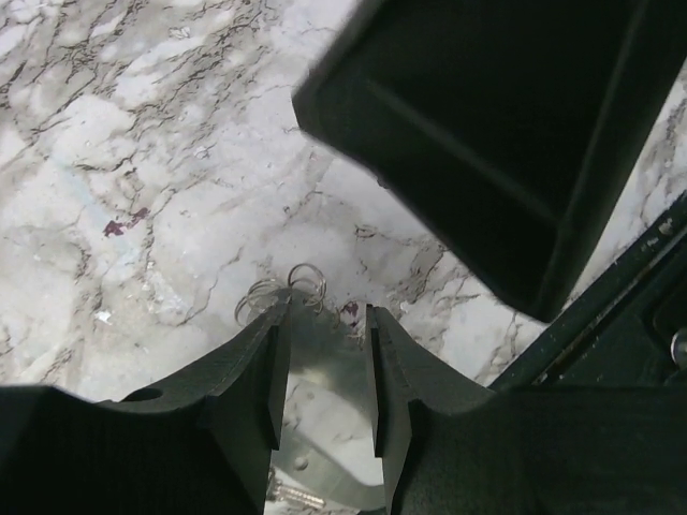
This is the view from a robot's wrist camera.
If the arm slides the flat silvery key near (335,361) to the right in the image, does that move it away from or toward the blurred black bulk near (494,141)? toward
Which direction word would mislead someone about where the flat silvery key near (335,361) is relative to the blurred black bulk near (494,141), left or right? right
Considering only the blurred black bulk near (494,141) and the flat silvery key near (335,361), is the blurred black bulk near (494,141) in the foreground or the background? the foreground
